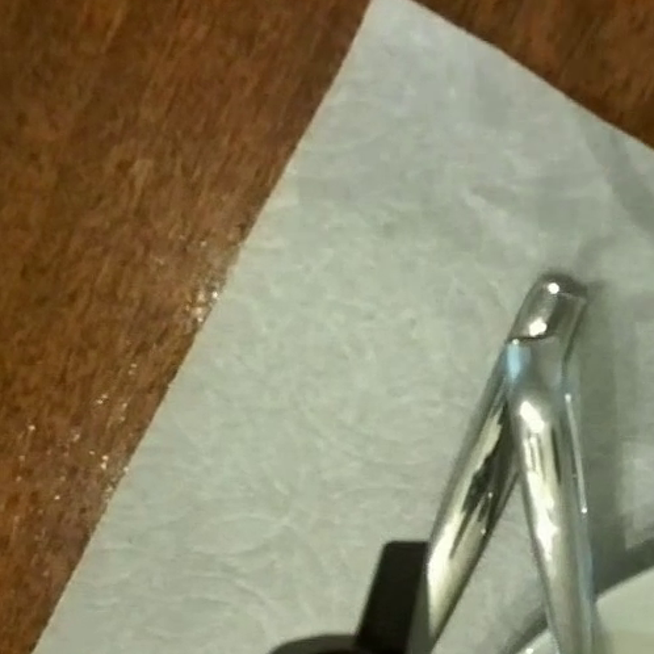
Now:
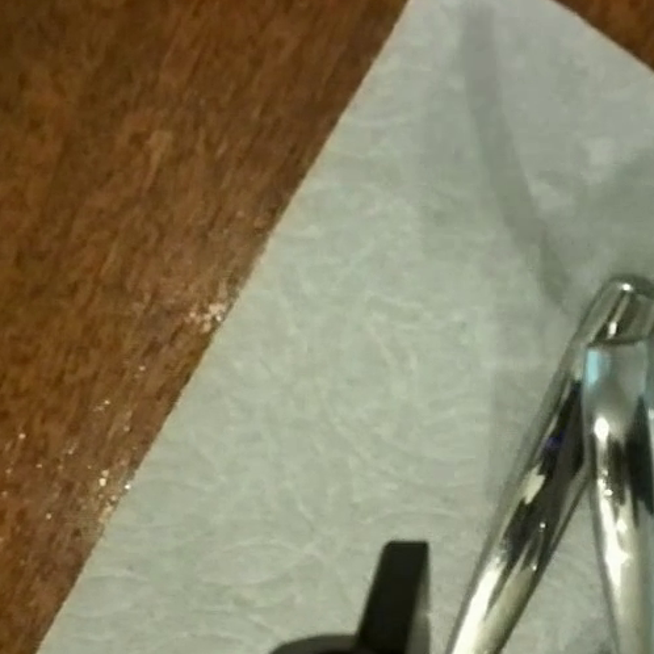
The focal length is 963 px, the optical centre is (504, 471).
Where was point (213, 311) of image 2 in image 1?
[194, 315]
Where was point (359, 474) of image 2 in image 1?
[326, 455]
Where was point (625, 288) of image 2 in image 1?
[552, 288]
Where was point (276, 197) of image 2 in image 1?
[245, 214]
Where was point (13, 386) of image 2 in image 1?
[23, 384]
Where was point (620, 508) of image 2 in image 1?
[548, 487]
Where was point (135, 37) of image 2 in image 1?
[118, 78]
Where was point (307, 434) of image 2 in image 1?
[280, 420]
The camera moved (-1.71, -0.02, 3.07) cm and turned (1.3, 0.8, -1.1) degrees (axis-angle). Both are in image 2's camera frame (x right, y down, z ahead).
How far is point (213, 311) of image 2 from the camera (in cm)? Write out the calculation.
Same point in image 1: (194, 315)
Lens distortion: small
With the camera's turn undone = (194, 315) rotated by (-1.3, -0.8, 1.1) degrees = (183, 331)
Shift in x = 183 − 213 = -30 px
Pixels from centre = 183 − 504 = -321 px
Depth = (focal length × move right − pixels from centre × move ahead) ÷ shift = (963 × (-1.71) − (-321) × 3.07) ÷ (-30) = (-1646.73 − (-985.47)) ÷ (-30) = -661.26 ÷ (-30) = 22.0 cm
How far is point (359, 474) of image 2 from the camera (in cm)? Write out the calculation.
Same point in image 1: (326, 455)
Lens distortion: small
With the camera's turn undone = (326, 455) rotated by (-1.3, -0.8, 1.1) degrees = (312, 473)
Shift in x = 312 − 359 = -47 px
Pixels from centre = 312 − 504 = -192 px
Depth = (focal length × move right − pixels from centre × move ahead) ÷ shift = (963 × (-1.71) − (-192) × 3.07) ÷ (-47) = (-1646.73 − (-589.44)) ÷ (-47) = -1057.29 ÷ (-47) = 22.5 cm
